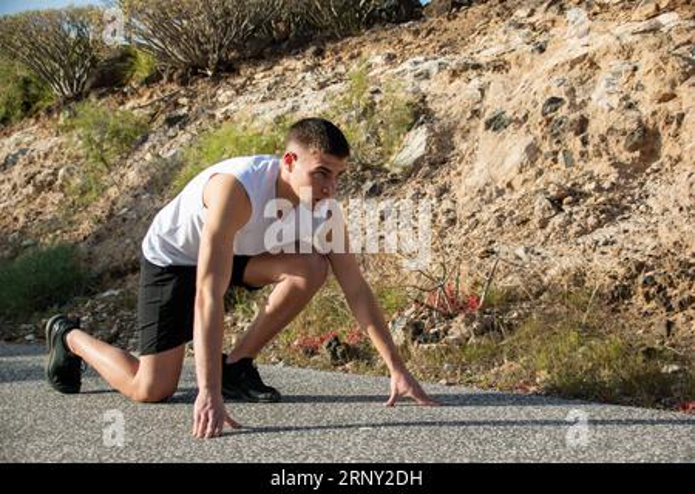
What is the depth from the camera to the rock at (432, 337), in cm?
648.8
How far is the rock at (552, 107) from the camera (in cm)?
832.8
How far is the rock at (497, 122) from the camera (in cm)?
864.8
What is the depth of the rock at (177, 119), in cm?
1218.8
